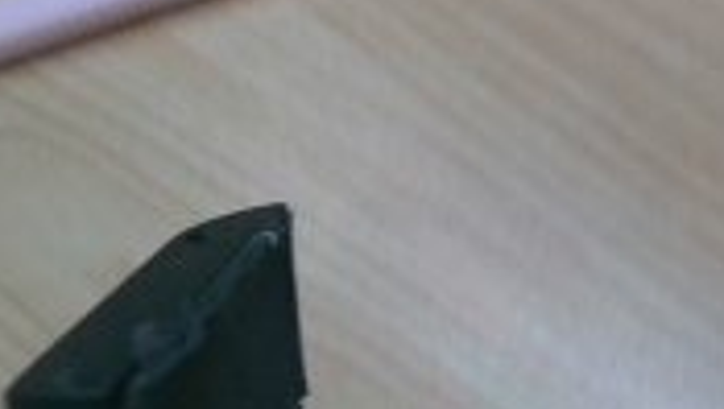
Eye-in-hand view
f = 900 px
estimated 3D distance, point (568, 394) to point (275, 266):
5.3 cm
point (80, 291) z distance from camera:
14.9 cm
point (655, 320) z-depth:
12.8 cm
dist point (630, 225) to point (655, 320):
1.7 cm
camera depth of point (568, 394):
12.5 cm
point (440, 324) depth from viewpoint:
13.4 cm
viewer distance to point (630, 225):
13.7 cm
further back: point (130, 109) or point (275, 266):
point (130, 109)
